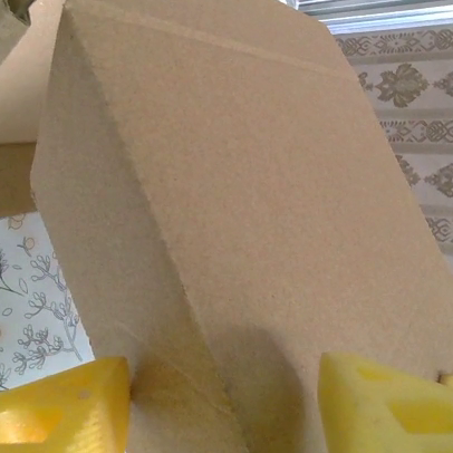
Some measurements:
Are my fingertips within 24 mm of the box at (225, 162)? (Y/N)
N
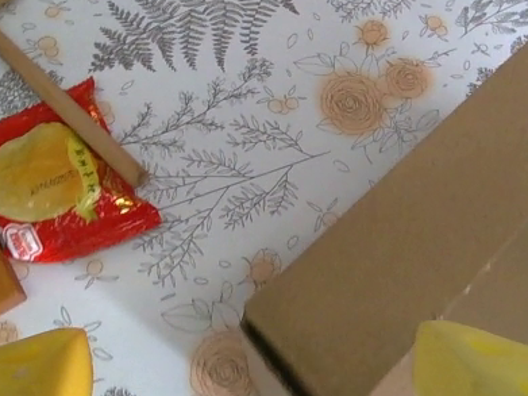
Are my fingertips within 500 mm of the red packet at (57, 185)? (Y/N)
Y
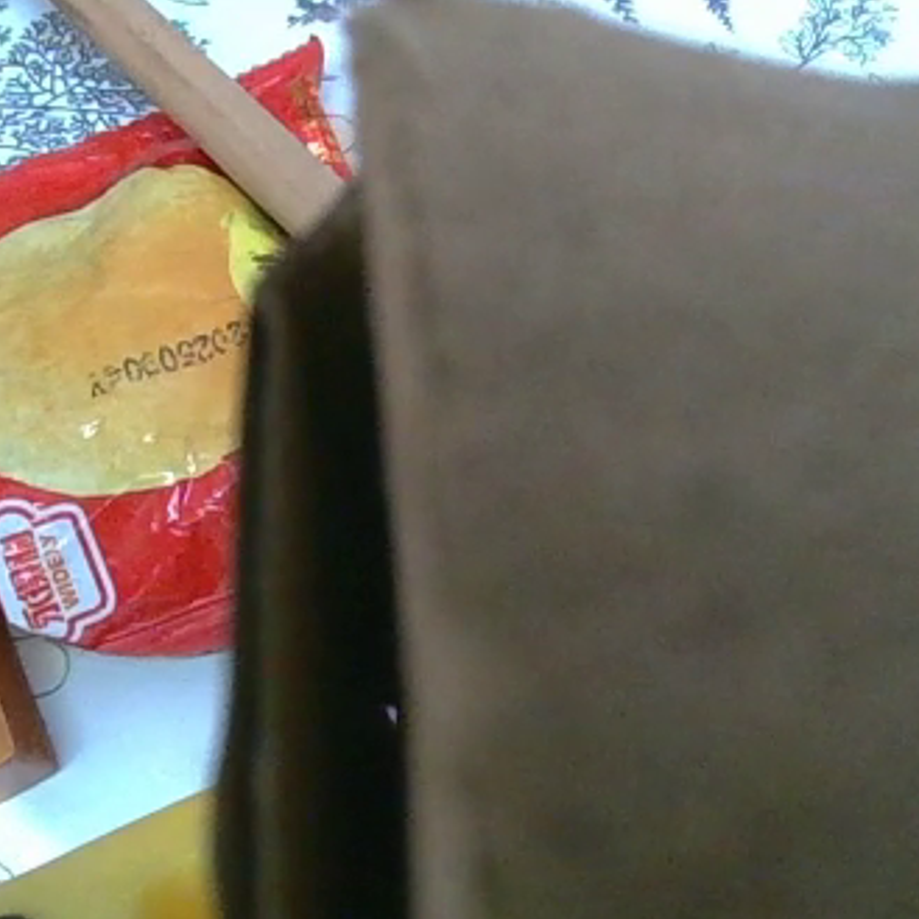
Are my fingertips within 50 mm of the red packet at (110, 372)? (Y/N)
N
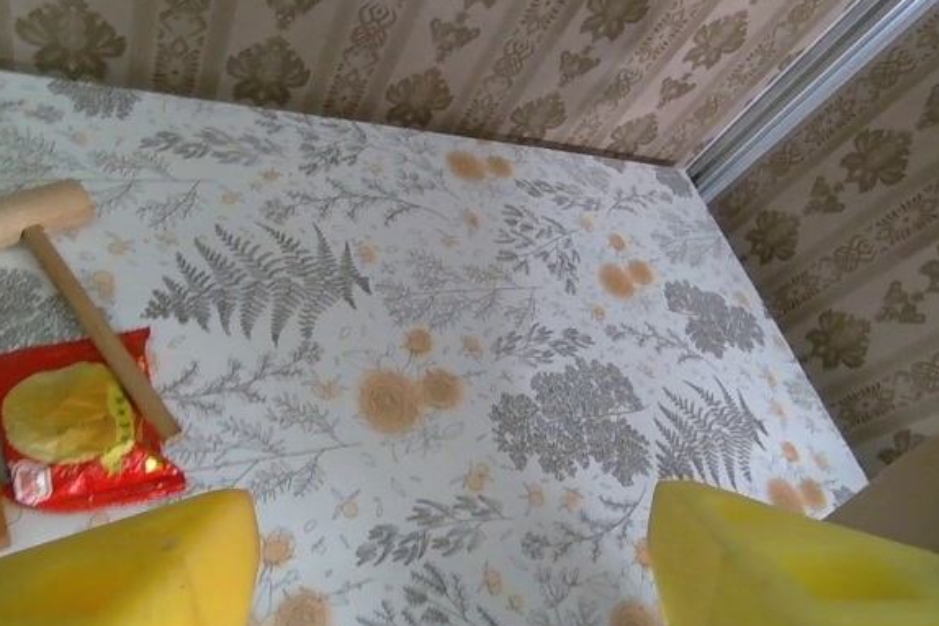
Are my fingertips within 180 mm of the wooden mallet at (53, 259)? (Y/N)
N
